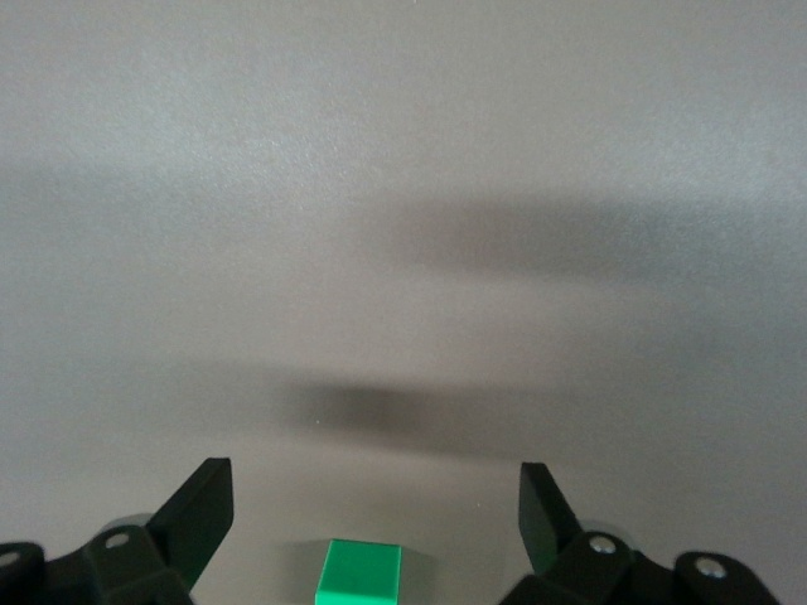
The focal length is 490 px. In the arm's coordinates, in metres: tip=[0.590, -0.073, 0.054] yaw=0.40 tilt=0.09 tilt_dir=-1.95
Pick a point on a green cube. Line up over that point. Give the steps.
Green cube: pixel (362, 570)
Going straight down, the gripper lands at: (392, 426)
Gap right in the picture ≈ -0.014 m
Gap up in the picture ≈ -0.065 m
Picture right, in the arm's axes = (cos(yaw), sin(yaw)) = (cos(0.40), sin(0.40)) = (0.921, 0.389)
Picture up, in the arm's axes = (-sin(yaw), cos(yaw)) = (-0.389, 0.921)
Move = gap right × picture right + gap up × picture up = -0.014 × (0.921, 0.389) + (-0.065) × (-0.389, 0.921) = (0.012, -0.065) m
New position = tip + move = (0.590, -0.073) + (0.012, -0.065) = (0.602, -0.138) m
Distance to move = √(0.012² + (-0.065)²) = 0.066 m
Lined up to begin with (within 0.02 m)? 0.066 ≥ 0.02, so no
